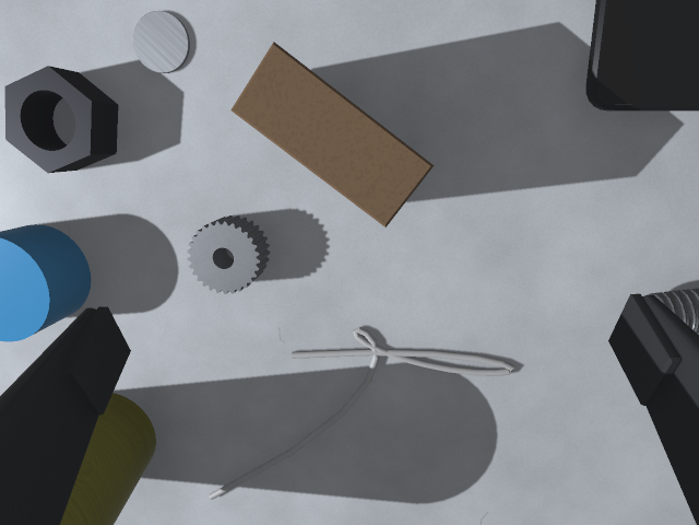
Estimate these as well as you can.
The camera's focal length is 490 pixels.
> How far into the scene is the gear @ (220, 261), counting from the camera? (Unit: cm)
Roughly 22.3 centimetres
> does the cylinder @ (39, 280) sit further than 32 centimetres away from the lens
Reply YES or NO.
NO
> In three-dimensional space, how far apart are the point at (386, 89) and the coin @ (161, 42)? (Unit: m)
Roughly 0.100 metres
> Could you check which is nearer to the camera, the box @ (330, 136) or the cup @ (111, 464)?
The box
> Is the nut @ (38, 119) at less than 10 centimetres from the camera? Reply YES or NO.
NO
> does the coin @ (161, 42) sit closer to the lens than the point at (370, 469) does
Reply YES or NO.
YES
